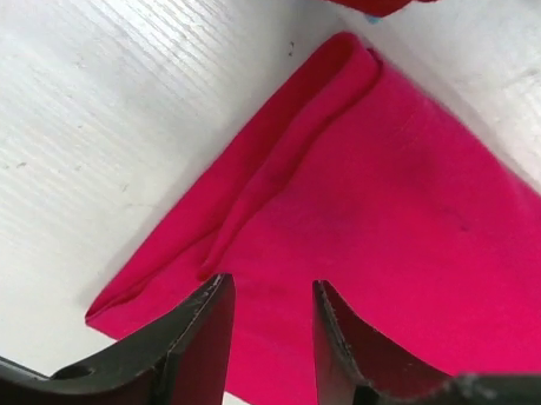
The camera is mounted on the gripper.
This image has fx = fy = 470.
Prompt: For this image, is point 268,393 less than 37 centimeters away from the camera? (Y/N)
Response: Y

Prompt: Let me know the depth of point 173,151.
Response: 17 centimeters

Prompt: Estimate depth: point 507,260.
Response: 19 centimeters

